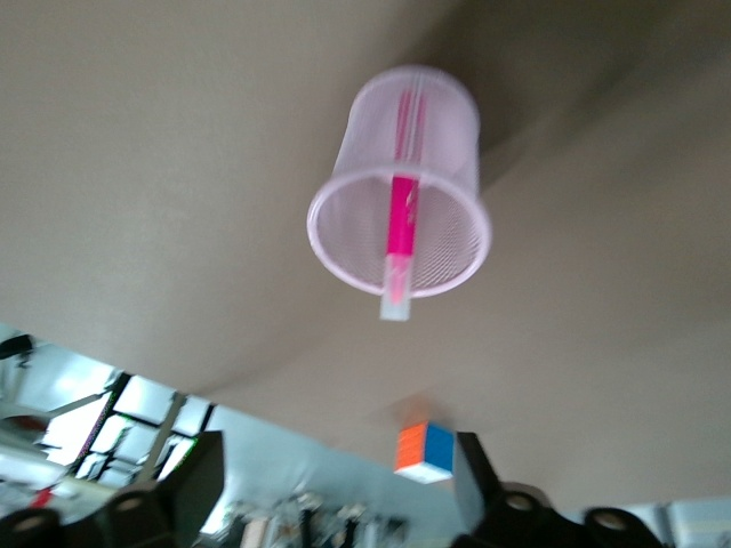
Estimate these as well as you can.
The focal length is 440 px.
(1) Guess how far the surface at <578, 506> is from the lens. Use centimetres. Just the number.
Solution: 82.8
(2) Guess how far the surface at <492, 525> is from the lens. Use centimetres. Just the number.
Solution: 9.9
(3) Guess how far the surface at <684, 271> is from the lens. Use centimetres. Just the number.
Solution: 33.0
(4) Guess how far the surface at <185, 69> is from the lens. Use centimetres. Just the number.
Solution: 26.1
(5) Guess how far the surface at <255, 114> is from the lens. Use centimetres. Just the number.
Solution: 27.8
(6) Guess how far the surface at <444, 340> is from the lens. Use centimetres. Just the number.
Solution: 45.0
